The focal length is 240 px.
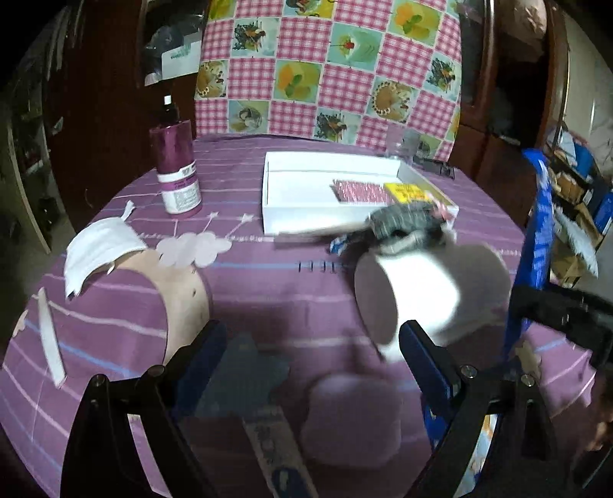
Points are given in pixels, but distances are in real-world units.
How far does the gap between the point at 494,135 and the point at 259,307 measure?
2.656ft

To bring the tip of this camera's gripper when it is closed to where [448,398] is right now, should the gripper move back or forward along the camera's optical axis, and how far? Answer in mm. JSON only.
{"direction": "back", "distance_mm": 72}

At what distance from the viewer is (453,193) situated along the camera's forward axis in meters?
0.429

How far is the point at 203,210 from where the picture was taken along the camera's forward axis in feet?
0.996

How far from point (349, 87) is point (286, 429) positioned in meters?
0.645

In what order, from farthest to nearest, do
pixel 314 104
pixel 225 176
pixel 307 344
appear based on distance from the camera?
pixel 314 104, pixel 225 176, pixel 307 344

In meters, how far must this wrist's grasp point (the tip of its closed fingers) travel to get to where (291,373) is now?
0.054

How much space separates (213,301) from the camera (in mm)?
192

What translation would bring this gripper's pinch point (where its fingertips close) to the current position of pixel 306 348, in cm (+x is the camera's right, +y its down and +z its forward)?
(-0.4, 3.4, 3.7)

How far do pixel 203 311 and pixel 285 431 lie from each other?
11.9cm

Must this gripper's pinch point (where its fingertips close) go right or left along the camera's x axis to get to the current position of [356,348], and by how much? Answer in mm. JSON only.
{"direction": "right", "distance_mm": 35}

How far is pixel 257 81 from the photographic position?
1.553ft

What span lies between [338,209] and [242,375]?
194 millimetres

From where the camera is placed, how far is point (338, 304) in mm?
200

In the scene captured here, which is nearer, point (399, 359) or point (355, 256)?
point (399, 359)

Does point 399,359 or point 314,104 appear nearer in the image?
point 399,359

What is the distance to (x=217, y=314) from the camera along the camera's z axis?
18.3 centimetres

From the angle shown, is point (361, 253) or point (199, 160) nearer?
point (361, 253)

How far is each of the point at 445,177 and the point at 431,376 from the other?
22.40 inches

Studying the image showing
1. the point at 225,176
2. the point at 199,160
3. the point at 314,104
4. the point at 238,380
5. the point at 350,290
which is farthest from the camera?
the point at 314,104

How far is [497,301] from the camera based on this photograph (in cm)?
16.2

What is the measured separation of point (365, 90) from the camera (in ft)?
1.537

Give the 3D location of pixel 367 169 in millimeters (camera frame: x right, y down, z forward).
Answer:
(108, -170, 426)

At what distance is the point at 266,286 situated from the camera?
0.691 ft

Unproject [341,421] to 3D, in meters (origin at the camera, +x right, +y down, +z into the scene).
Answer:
(0.019, 0.107, 0.126)

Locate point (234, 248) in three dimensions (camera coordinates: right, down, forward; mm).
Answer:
(-84, -9, 246)

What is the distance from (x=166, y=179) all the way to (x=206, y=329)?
9.46 inches
